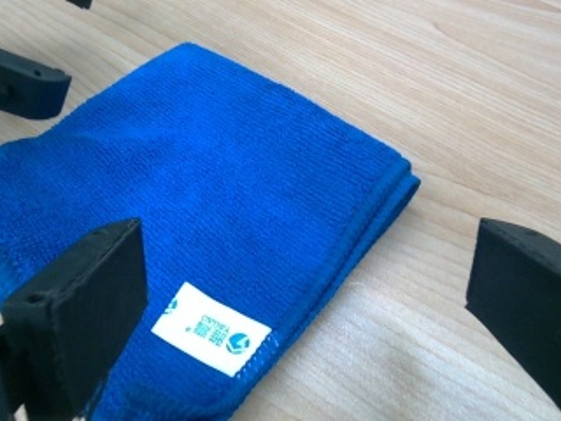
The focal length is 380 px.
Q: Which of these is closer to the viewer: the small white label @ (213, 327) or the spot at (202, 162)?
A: the small white label @ (213, 327)
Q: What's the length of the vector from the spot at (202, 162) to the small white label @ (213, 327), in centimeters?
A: 7 centimeters
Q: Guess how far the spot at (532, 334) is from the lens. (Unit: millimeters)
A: 76 millimeters
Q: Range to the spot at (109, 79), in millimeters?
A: 224 millimeters
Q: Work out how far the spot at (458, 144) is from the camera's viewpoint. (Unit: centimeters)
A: 18 centimeters
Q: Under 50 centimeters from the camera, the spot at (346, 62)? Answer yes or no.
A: yes
